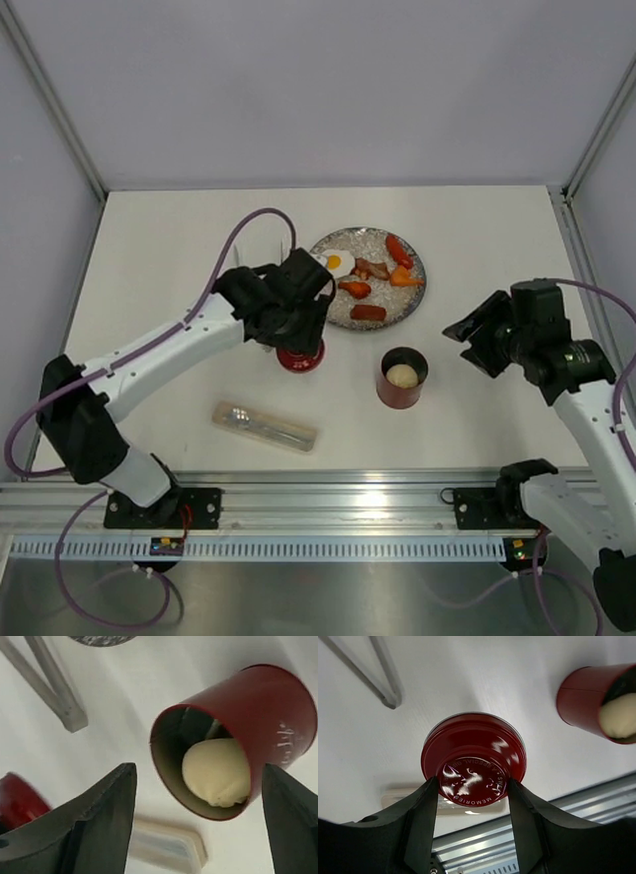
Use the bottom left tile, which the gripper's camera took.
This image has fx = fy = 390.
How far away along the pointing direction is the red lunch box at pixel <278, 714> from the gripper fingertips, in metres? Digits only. 0.09
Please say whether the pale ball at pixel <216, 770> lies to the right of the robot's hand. yep
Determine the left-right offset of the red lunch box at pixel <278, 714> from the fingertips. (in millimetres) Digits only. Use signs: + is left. -53
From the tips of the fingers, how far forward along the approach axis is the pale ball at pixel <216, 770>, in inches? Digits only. 2
